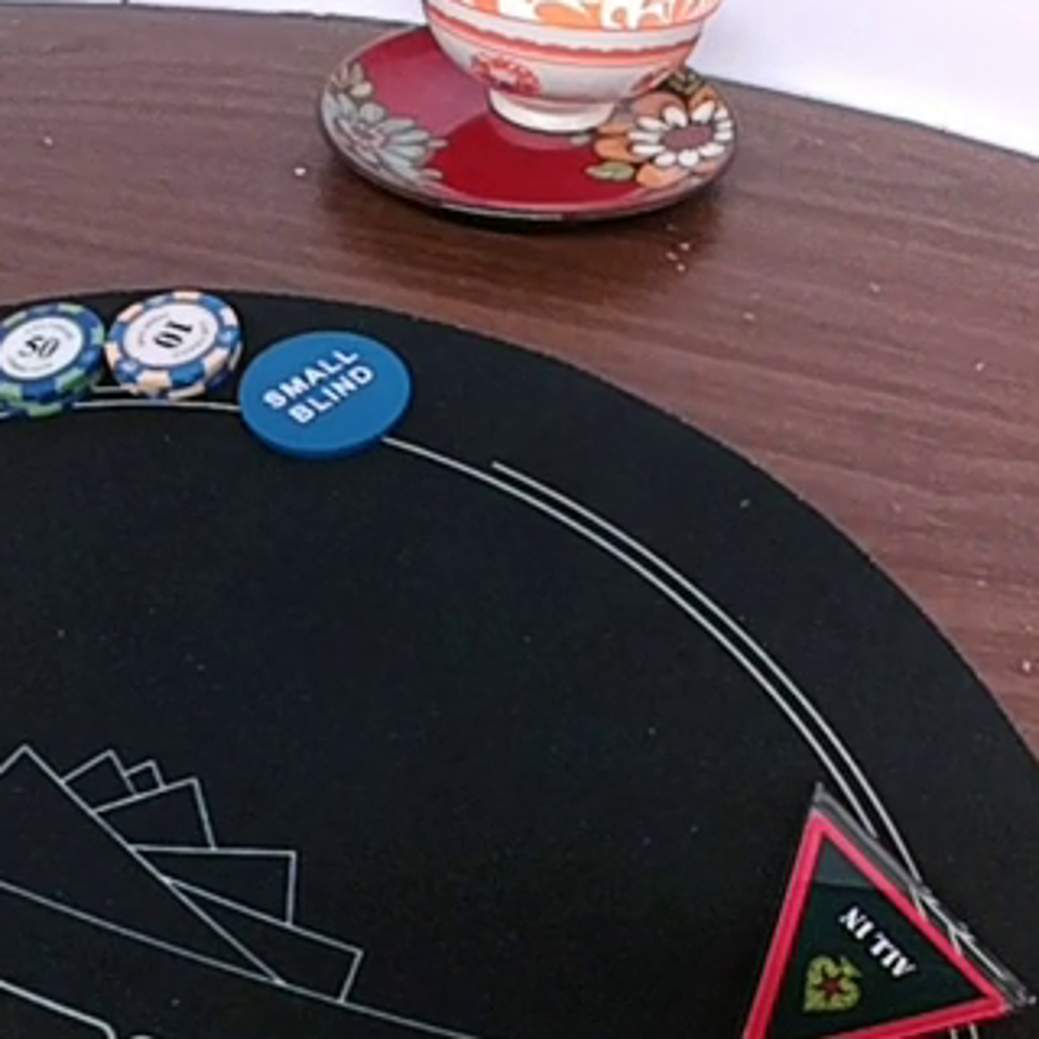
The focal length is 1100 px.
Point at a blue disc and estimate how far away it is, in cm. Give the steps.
Position in the image: (319, 394)
Opposite edges: (241, 394), (410, 394)
Apparent size = 410 - 241 = 169 px
Real size: about 4.8 cm
Depth = focal length * real size / apparent size = 1100 * 4.8 / 169 = 31.2 cm
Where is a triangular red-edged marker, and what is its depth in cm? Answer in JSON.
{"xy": [868, 969], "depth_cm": 21.6}
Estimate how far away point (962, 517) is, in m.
0.311
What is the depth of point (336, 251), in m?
0.351
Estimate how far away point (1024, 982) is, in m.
0.221
